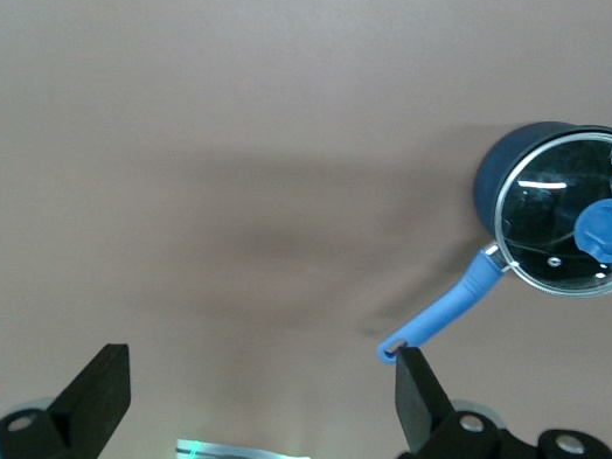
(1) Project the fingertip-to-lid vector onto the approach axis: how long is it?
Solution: The lid: 27.4 centimeters.
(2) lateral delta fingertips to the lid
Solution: Probably 28.7 centimeters to the right.
